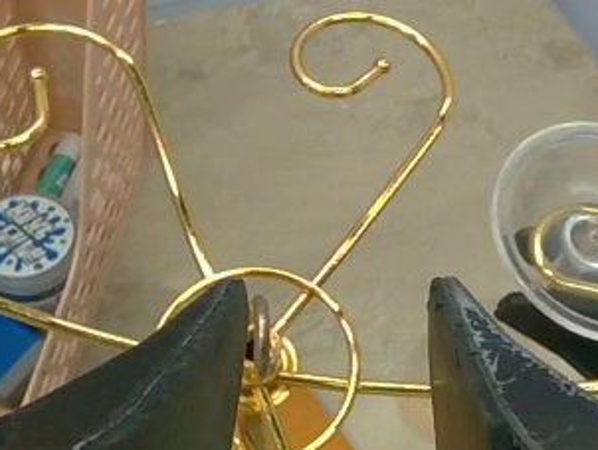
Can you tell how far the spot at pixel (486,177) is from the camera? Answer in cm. 66.4
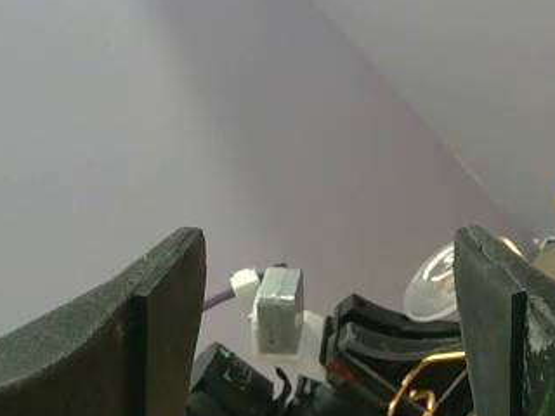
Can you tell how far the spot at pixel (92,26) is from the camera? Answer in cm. 93.4
